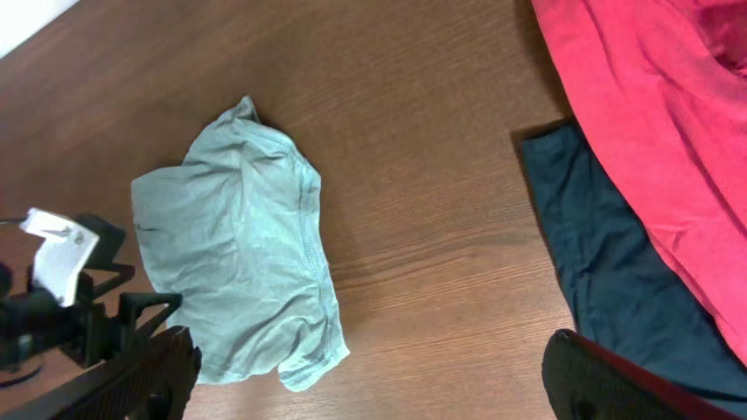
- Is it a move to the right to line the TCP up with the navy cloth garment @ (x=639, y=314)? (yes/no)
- yes
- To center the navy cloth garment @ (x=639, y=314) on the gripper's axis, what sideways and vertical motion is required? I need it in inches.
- The gripper should go 8.4 in to the right and 5.1 in down.
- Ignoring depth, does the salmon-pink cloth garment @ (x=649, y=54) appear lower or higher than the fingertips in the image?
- The salmon-pink cloth garment @ (x=649, y=54) is higher in the image.
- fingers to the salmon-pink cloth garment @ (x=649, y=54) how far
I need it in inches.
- Distance is 11.6 in.
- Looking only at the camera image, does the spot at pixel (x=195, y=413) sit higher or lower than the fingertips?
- The spot at pixel (x=195, y=413) is lower in the camera image.
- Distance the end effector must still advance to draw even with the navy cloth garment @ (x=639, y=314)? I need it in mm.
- Close to 167 mm.
